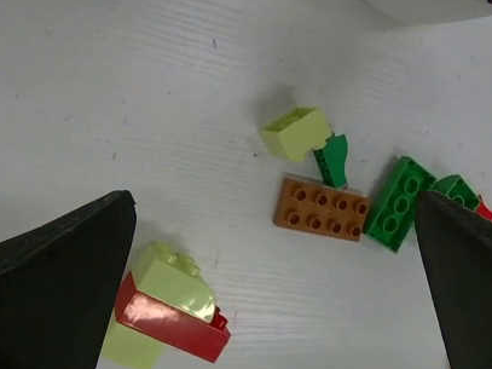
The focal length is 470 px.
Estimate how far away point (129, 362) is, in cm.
25.2
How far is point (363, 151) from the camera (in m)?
0.335
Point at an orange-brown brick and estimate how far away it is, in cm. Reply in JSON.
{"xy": [312, 208], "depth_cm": 31.2}
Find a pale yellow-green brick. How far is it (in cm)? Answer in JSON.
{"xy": [301, 131], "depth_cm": 28.1}
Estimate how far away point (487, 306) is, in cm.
9.5
